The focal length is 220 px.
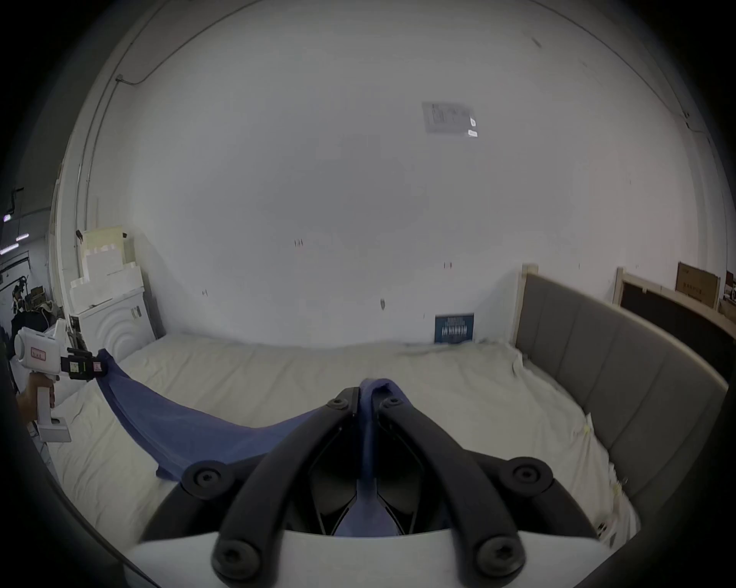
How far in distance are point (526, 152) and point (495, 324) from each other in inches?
31.47

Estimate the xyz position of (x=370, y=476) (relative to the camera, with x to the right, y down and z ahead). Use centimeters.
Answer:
(0.1, 9.0, 8.3)

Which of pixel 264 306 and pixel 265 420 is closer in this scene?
pixel 265 420

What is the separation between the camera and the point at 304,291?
93.1 centimetres

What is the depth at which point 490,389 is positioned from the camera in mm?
529

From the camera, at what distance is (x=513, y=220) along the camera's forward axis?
0.749 metres

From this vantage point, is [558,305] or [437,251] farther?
[437,251]

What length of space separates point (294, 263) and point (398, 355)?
57.8cm

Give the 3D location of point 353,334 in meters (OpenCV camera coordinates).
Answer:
(-0.067, 0.175, 0.956)

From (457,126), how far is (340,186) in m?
0.558

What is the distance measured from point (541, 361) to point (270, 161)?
1325mm

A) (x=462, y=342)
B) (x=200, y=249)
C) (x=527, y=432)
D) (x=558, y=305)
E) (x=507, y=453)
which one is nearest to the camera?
(x=507, y=453)

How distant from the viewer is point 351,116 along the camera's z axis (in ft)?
2.329

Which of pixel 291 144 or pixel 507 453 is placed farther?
pixel 291 144

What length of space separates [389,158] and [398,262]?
0.424 meters

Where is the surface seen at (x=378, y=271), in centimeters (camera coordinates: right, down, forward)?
(4.1, -9.3, 87.5)

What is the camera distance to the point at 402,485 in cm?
6.4

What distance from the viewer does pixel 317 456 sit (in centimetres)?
5.7

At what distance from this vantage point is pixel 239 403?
0.551 metres

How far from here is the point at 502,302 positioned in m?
0.845

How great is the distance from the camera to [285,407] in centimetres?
55.3

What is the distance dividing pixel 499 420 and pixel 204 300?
1422 millimetres

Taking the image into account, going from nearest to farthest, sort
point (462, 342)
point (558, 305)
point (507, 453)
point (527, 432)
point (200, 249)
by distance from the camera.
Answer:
point (507, 453) → point (527, 432) → point (558, 305) → point (462, 342) → point (200, 249)
